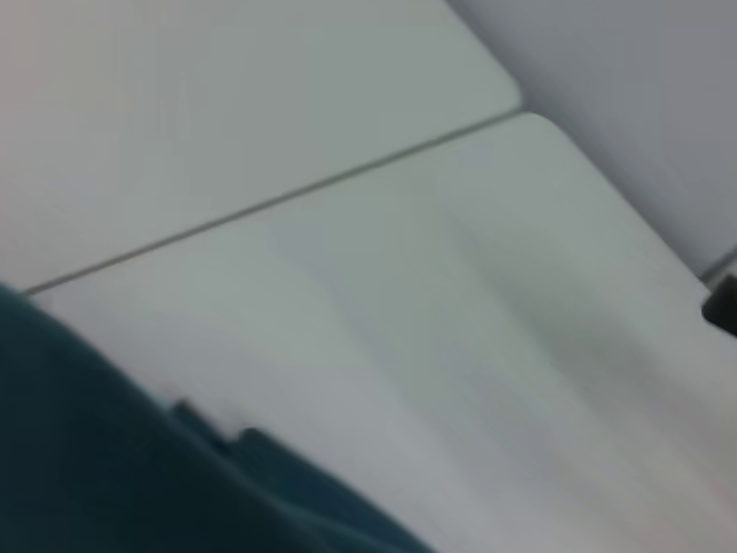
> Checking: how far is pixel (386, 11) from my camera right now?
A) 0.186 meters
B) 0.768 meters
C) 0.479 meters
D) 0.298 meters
B) 0.768 meters
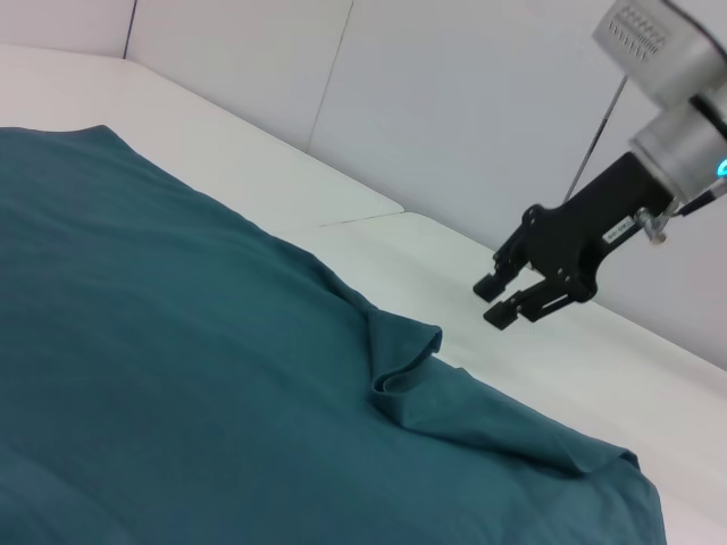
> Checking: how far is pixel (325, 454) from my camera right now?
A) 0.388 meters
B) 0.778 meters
A) 0.388 meters
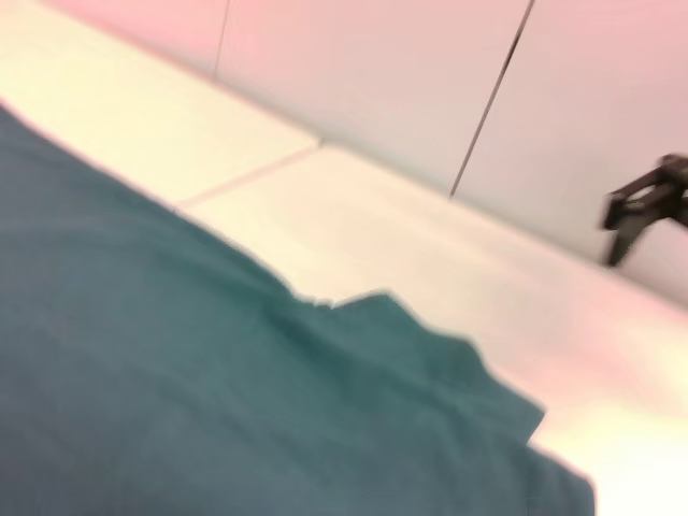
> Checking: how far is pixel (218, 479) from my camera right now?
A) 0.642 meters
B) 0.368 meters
B) 0.368 meters
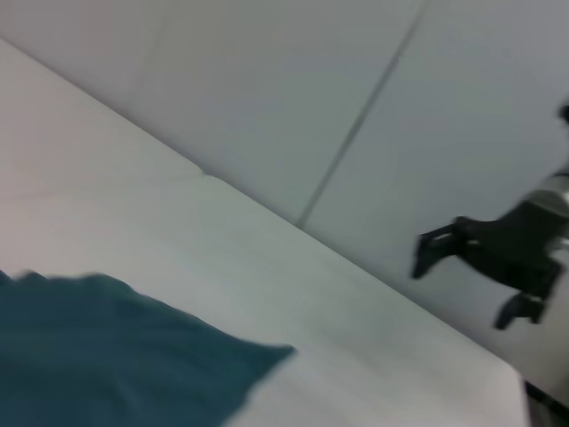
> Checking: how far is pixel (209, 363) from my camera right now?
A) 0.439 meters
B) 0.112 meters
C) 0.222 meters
A) 0.439 meters
